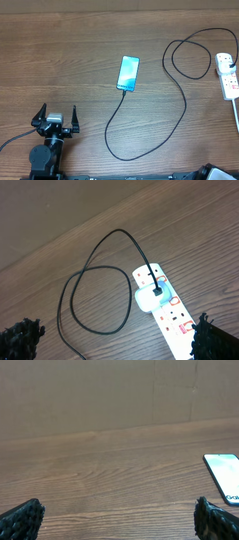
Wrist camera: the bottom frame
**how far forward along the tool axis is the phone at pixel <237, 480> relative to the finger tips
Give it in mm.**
200mm

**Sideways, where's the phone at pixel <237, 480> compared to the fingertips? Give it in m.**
right by 0.241m

